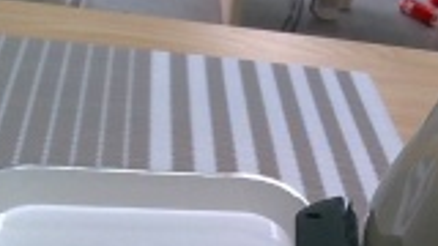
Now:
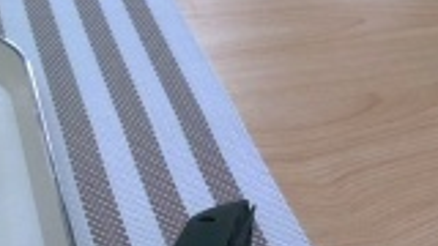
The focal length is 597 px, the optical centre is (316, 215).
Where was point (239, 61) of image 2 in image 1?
out of view
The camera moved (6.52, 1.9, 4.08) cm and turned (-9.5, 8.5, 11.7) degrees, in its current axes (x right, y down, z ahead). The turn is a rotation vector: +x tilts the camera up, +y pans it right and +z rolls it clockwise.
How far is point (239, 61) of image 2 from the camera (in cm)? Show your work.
In image 1: out of view, so can't triangulate
Depth ≈ 28.1 cm
